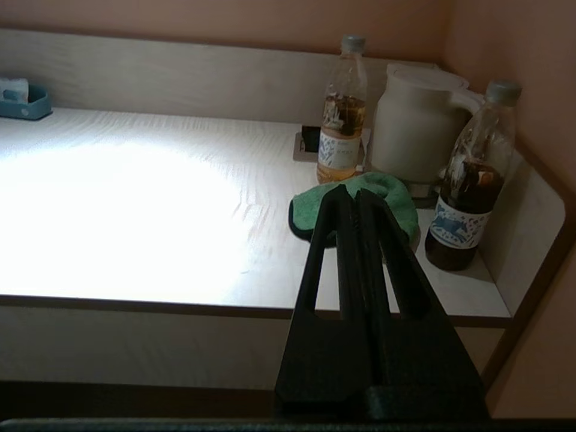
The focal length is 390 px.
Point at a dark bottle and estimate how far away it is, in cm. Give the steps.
Position in the image: (477, 168)
Edge pixels: (437, 266), (512, 82)
Span in pixels = √((512 − 437)² + (266 − 82)²) = 199 px
True span ≈ 23.2 cm
Depth = focal length × true span ÷ span in pixels = 390 × 23.2 ÷ 199 = 45.5 cm
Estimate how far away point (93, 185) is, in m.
0.582
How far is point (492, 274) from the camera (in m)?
0.486
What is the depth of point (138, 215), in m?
0.534
